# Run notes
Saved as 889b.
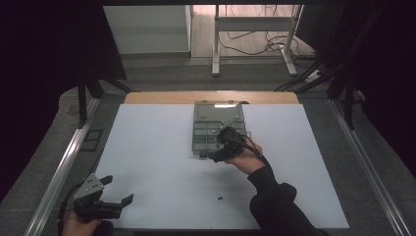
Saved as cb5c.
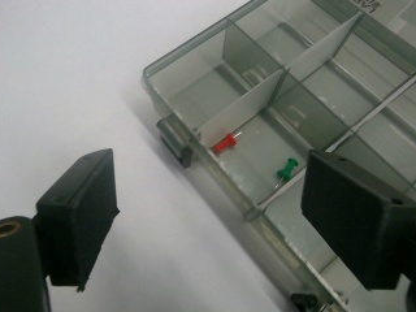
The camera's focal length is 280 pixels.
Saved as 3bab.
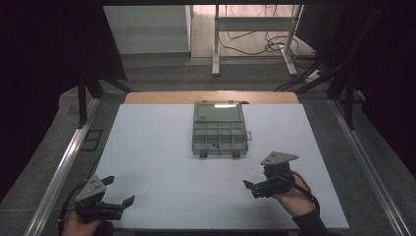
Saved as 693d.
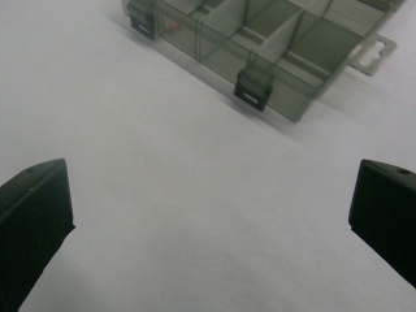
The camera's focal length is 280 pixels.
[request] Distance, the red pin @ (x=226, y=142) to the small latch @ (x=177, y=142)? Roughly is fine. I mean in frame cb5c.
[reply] Straight line: 4cm.
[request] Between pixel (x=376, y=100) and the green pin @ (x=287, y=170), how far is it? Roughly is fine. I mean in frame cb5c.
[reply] I'd say 8cm.
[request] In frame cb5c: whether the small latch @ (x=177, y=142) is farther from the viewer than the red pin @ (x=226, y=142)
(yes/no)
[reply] no
